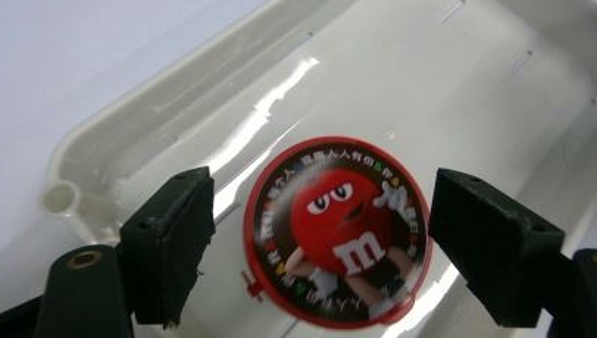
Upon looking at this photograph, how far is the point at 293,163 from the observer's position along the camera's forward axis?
110 millimetres

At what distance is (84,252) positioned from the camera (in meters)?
0.07

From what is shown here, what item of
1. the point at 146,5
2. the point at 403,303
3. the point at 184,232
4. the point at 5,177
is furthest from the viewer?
the point at 146,5

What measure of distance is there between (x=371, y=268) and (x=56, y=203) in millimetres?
135

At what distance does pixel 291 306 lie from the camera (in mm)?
98

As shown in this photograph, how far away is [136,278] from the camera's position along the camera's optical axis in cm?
6.6

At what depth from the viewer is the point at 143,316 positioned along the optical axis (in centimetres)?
6.8

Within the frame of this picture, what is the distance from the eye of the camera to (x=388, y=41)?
231 mm

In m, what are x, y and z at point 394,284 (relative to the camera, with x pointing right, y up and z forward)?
(0.031, -0.037, 0.103)

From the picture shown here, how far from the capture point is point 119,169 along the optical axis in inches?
7.11

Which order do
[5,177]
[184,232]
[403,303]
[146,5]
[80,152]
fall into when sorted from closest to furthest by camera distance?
1. [184,232]
2. [403,303]
3. [80,152]
4. [5,177]
5. [146,5]

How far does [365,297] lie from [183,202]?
0.06 m

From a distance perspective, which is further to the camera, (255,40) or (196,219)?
(255,40)

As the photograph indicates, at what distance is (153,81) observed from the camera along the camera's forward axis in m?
0.16

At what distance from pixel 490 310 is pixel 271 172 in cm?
7.2

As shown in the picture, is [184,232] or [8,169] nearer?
[184,232]

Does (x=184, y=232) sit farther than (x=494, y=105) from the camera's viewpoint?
No

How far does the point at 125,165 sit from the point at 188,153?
36 millimetres

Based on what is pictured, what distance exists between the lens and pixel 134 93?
157mm

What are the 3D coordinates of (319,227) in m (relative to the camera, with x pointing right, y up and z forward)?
(0.007, -0.019, 0.105)

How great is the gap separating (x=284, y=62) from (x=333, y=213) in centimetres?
14.1

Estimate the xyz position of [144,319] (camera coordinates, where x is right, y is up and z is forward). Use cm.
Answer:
(-3.3, -3.3, 6.8)

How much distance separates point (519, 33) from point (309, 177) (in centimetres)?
24.3
